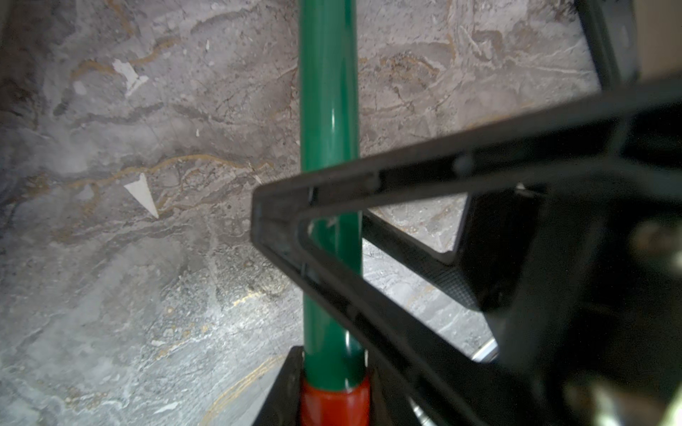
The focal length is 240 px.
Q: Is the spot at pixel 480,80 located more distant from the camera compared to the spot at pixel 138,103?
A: yes
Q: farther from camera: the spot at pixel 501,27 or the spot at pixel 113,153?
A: the spot at pixel 501,27
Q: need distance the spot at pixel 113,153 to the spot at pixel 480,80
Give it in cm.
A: 21.2cm
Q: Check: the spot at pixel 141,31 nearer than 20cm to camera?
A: yes
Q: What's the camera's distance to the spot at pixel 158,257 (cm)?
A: 12.0cm
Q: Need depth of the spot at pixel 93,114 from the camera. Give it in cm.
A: 10.3cm
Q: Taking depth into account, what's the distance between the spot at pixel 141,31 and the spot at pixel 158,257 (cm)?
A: 9.6cm
